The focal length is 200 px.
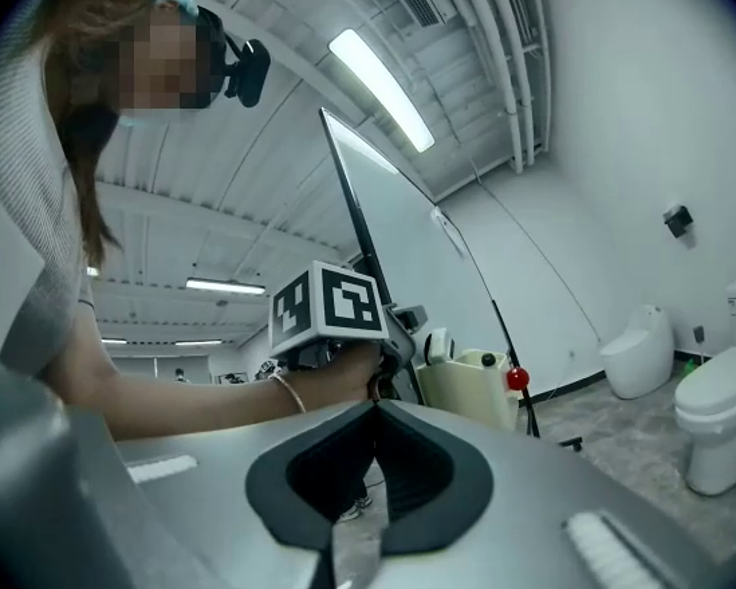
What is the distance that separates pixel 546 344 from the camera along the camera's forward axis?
1503 millimetres

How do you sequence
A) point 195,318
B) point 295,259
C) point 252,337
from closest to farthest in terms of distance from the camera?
point 295,259 < point 195,318 < point 252,337

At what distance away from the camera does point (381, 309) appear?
164 millimetres

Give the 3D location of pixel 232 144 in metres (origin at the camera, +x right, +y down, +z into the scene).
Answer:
(-1.047, -1.152, 1.207)

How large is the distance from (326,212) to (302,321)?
7.820 feet

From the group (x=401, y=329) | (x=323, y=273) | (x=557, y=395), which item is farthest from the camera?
(x=557, y=395)

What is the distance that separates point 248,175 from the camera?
1.51 meters

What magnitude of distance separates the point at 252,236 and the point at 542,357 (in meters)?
3.20

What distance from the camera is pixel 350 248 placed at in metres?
2.98

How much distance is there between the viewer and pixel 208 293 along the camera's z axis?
2.81 meters

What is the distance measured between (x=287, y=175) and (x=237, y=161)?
1.473 feet

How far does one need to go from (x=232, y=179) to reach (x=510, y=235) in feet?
8.93

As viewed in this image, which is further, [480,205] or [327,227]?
[327,227]

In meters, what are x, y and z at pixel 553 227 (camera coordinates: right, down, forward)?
(1.841, -0.698, 1.539)

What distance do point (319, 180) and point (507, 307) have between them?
88.60 inches

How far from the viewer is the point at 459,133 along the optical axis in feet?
5.23

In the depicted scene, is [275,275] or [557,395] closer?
[557,395]

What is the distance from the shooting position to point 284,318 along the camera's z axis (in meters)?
0.15

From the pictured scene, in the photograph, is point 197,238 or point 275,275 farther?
point 275,275

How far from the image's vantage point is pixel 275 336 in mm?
149

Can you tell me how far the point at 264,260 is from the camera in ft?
8.91

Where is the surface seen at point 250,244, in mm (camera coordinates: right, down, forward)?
(-1462, -619, 2316)

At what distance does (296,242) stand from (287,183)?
82.6 centimetres
